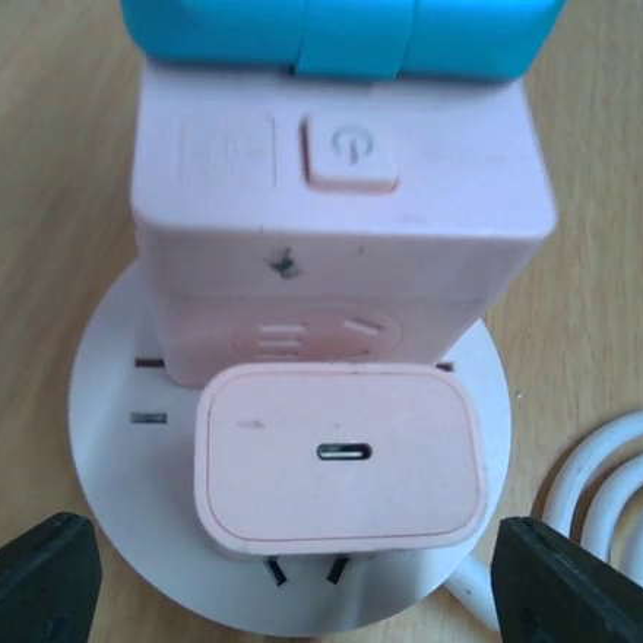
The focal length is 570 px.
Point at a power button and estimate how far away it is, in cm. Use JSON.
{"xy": [348, 146], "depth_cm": 7.7}
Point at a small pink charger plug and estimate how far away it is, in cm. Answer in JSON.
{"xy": [325, 459], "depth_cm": 8.1}
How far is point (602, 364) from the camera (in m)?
0.175
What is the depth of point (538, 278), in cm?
18.4
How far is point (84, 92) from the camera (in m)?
0.188
